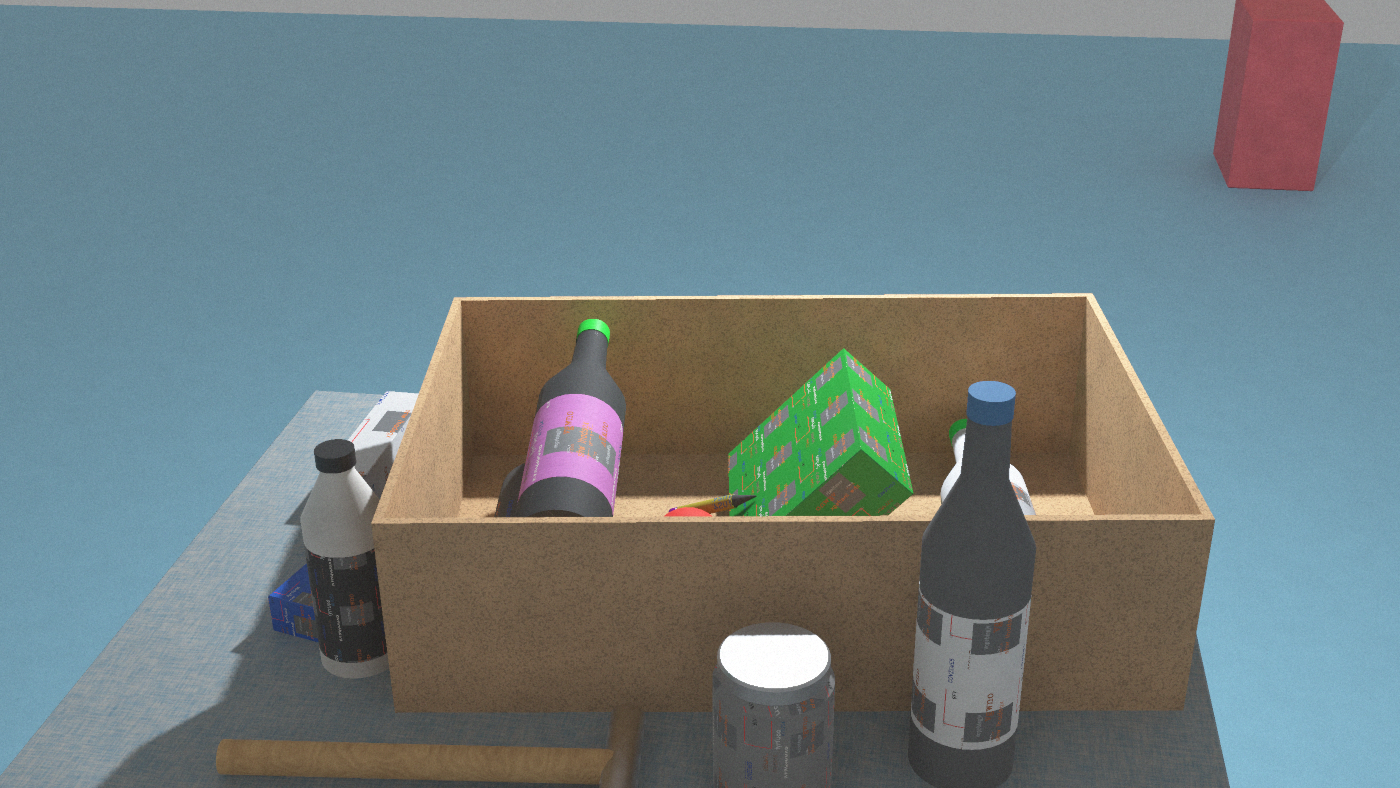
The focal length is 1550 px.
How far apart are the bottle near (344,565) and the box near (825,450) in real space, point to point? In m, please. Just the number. 0.40
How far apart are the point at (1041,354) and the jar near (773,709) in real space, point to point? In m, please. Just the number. 0.58
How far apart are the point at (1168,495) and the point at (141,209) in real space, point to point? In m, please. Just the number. 3.48
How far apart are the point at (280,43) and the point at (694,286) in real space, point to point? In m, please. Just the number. 2.70
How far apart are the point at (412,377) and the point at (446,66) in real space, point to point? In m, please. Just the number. 2.39
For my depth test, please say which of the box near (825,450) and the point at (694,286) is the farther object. point at (694,286)
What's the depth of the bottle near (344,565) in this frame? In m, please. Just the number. 1.17
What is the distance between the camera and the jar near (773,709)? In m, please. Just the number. 1.03
